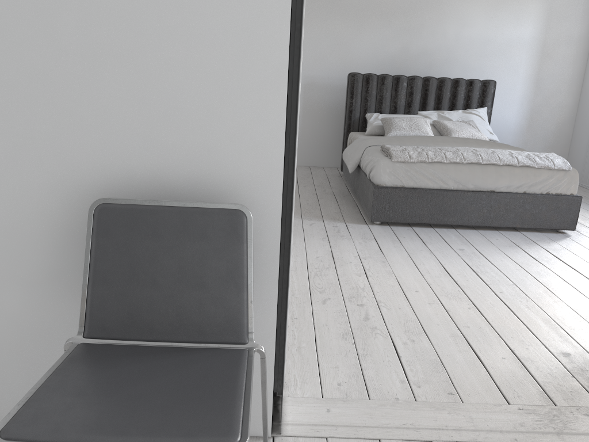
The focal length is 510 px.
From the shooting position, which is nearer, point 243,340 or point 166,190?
point 243,340

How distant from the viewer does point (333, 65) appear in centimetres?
612

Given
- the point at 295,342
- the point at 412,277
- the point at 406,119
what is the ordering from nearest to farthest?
the point at 295,342, the point at 412,277, the point at 406,119

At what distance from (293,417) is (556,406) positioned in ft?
3.21

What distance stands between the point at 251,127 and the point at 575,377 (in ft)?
5.55

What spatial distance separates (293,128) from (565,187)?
3.19 metres

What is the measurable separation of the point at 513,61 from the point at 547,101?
67 centimetres

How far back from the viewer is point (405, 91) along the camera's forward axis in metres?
5.73

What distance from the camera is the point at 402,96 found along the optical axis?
5.74 metres

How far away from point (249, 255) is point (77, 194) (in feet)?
1.71

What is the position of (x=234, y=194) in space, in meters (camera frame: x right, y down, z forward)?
(-0.17, -0.07, 1.42)

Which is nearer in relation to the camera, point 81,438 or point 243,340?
point 81,438

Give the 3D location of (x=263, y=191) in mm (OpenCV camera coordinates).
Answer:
(-86, -78, 1421)

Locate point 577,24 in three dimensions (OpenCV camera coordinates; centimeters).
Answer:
(335, -230, 604)

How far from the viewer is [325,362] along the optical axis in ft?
6.83

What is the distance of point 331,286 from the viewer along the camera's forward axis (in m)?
2.83

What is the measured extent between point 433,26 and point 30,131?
5594 mm

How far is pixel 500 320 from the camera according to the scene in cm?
254

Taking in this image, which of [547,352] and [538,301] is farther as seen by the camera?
[538,301]

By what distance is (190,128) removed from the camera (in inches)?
53.9

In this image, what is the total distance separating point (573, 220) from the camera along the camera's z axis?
159 inches

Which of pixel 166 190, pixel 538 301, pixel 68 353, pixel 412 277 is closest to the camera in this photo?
pixel 68 353

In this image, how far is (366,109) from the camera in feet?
18.9
